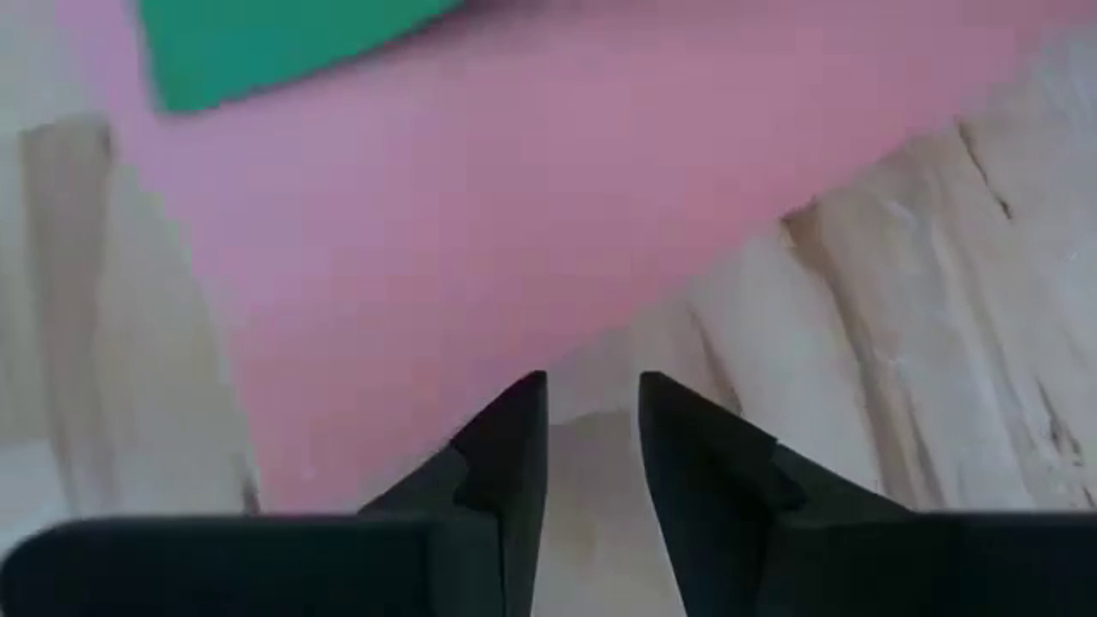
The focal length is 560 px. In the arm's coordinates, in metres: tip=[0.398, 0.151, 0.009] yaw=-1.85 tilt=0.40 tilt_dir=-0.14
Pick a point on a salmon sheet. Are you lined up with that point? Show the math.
Salmon sheet: at (515, 225)
Where the gripper would land: (595, 395)
Error right in the picture: about -0.018 m
Error up in the picture: about 0.038 m
Picture right, in the arm's axes = (cos(yaw), sin(yaw)) = (cos(-1.85), sin(-1.85)) = (-0.276, -0.961)
Picture up, in the arm's axes = (-sin(yaw), cos(yaw)) = (0.961, -0.276)
Move = error right * picture right + error up * picture up = -0.018 * (-0.276, -0.961) + 0.038 * (0.961, -0.276) = (0.041, 0.007) m
Target = tip + move = (0.398, 0.151) + (0.041, 0.007) = (0.439, 0.158) m
Length of the move = sqrt(0.041^2 + 0.007^2) = 0.042 m
Lined up (within 0.02 m)? 0.042 >= 0.02, so no
